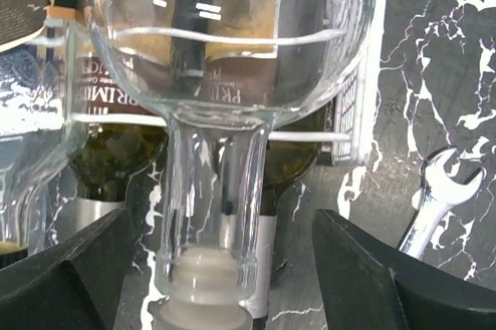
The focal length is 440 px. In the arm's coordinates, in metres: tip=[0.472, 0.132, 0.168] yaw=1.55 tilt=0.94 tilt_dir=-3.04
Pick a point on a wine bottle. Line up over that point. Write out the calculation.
Wine bottle: at (292, 155)
Where the gripper would land: (221, 216)
Gap right in the image ≈ 0.024 m
Gap up in the image ≈ 0.027 m
Image right, in the arm's axes = (cos(yaw), sin(yaw)) = (cos(1.55), sin(1.55)) = (0.021, 1.000)
Image up, in the arm's axes = (-sin(yaw), cos(yaw)) = (-1.000, 0.021)
Move = gap right × image right + gap up × image up = 0.024 × (0.021, 1.000) + 0.027 × (-1.000, 0.021) = (-0.026, 0.025) m
Goal = tip + move = (0.472, 0.132) + (-0.026, 0.025) = (0.446, 0.157) m
Length of the move = √((-0.026)² + 0.025²) = 0.036 m
Lined up already (within 0.02 m)? 0.036 ≥ 0.02, so no
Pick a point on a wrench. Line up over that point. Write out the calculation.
Wrench: at (446, 194)
Where the gripper would land: (221, 216)
Gap right in the image ≈ 0.121 m
Gap up in the image ≈ 0.005 m
Image right, in the arm's axes = (cos(yaw), sin(yaw)) = (cos(1.55), sin(1.55)) = (0.021, 1.000)
Image up, in the arm's axes = (-sin(yaw), cos(yaw)) = (-1.000, 0.021)
Move = gap right × image right + gap up × image up = 0.121 × (0.021, 1.000) + 0.005 × (-1.000, 0.021) = (-0.002, 0.121) m
Goal = tip + move = (0.472, 0.132) + (-0.002, 0.121) = (0.470, 0.253) m
Length of the move = √((-0.002)² + 0.121²) = 0.121 m
Lined up already (within 0.02 m)? 0.121 ≥ 0.02, so no
